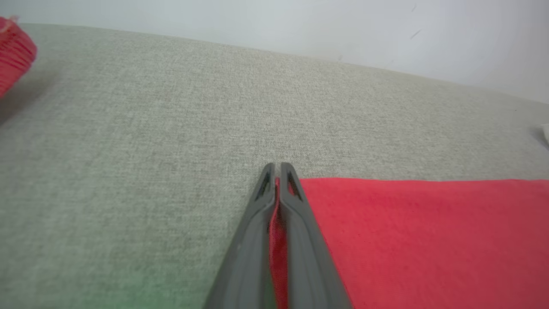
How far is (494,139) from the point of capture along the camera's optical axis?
0.173 metres

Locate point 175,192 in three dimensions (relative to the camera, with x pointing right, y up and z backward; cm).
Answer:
(-4.0, -1.8, -8.5)

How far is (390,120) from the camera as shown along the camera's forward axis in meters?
0.153

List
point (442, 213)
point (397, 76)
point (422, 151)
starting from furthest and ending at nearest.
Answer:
point (397, 76) > point (422, 151) > point (442, 213)

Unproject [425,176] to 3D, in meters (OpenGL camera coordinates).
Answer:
(0.089, -0.016, -0.120)

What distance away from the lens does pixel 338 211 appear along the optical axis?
94 mm

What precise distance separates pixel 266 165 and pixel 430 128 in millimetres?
143

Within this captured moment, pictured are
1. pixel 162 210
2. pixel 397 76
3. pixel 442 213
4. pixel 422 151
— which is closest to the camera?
pixel 162 210

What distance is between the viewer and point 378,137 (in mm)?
136

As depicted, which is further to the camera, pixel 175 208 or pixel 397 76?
pixel 397 76

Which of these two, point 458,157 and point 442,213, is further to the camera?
point 458,157

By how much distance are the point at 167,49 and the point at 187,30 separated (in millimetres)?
181

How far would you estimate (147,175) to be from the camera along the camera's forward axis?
0.286 feet

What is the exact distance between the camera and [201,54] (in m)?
0.164

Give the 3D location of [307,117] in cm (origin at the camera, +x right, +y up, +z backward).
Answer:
(2.2, 2.0, -13.4)

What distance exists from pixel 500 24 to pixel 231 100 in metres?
0.523

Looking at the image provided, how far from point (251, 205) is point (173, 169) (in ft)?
0.135

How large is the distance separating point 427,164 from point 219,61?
16.2cm

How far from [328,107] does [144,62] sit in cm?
13.0

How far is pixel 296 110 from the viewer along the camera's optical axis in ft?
0.449

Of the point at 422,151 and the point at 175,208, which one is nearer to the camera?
the point at 175,208

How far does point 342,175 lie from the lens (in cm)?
10.9

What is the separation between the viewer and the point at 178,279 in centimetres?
6.7
